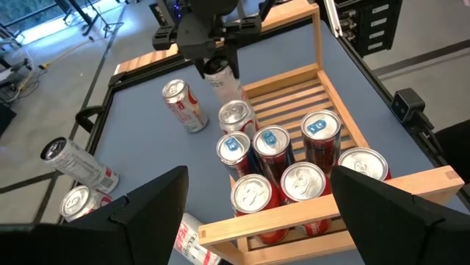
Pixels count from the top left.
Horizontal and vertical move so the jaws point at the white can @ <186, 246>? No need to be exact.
9 cm left / 23 cm down
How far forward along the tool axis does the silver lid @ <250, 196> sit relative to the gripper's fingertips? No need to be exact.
roughly 16 cm
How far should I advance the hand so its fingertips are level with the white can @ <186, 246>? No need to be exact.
roughly 19 cm
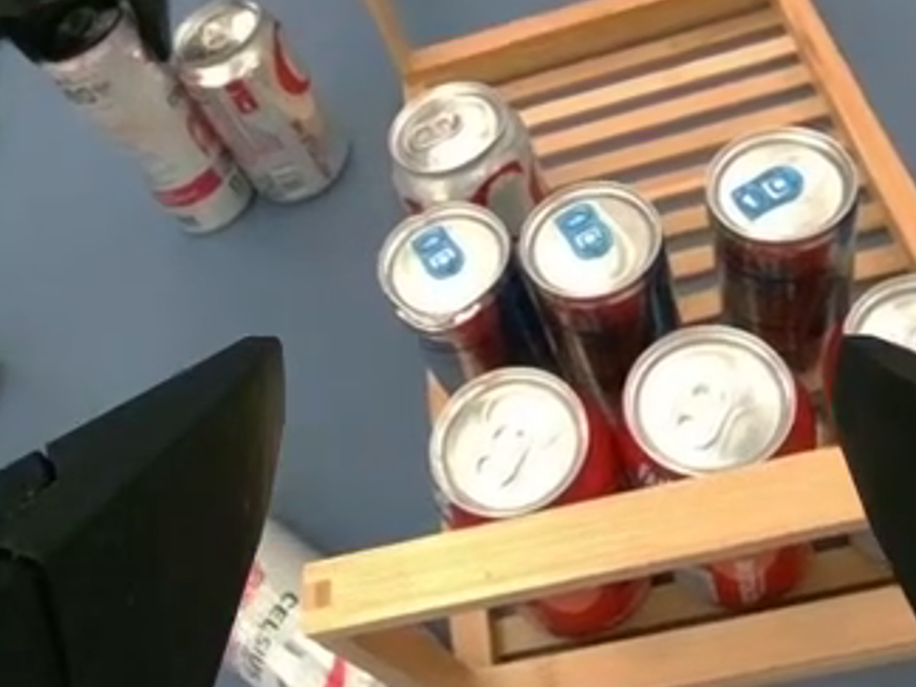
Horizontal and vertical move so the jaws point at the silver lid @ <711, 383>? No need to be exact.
7 cm right / 10 cm down
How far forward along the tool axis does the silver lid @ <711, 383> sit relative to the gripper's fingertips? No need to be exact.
roughly 17 cm
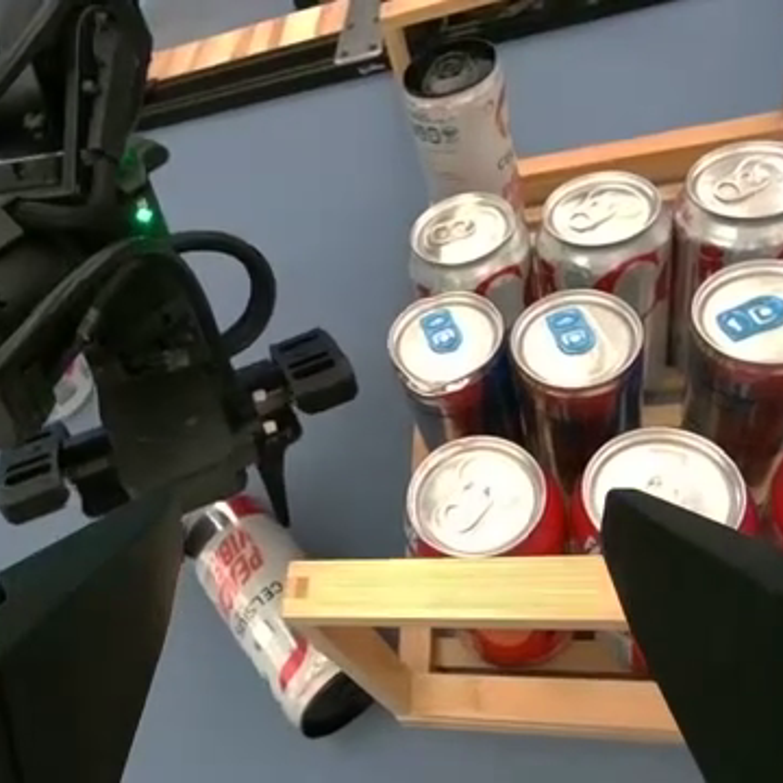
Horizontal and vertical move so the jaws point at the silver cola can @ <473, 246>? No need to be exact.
6 cm right / 1 cm up
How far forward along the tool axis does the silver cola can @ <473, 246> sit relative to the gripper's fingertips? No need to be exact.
roughly 26 cm
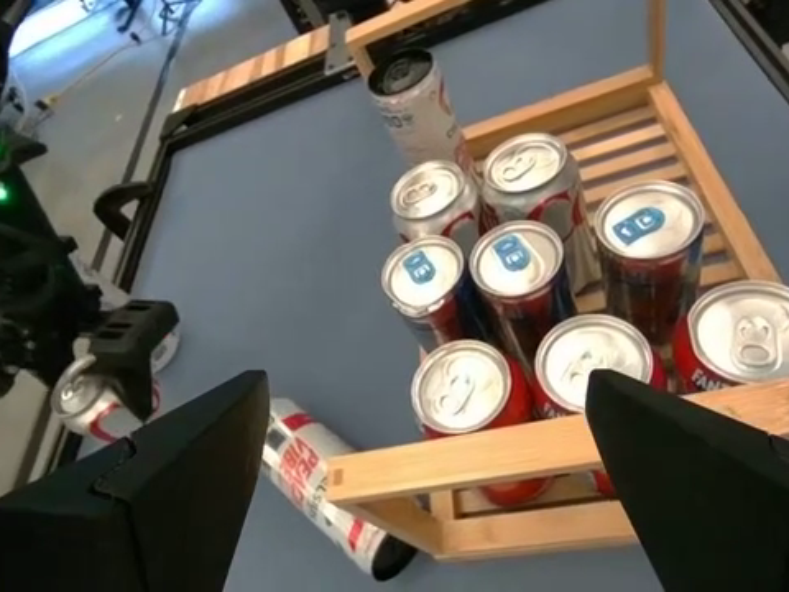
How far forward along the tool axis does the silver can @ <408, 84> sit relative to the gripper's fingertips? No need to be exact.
roughly 33 cm
